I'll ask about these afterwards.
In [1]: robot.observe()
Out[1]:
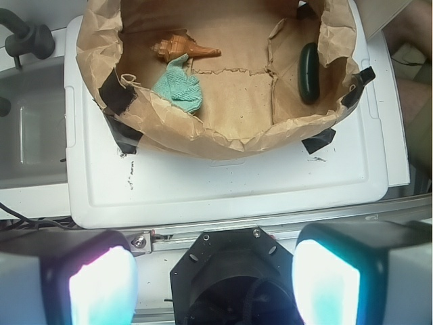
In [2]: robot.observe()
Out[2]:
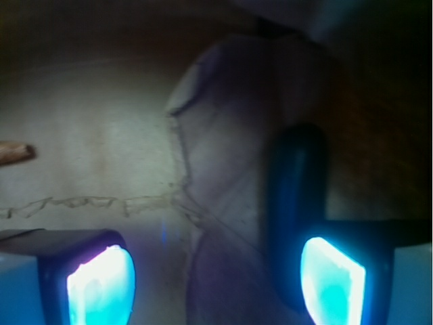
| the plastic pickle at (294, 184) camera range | 0.093 m |
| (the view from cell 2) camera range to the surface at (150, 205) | 0.097 m |
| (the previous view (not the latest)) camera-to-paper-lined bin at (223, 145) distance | 0.160 m |
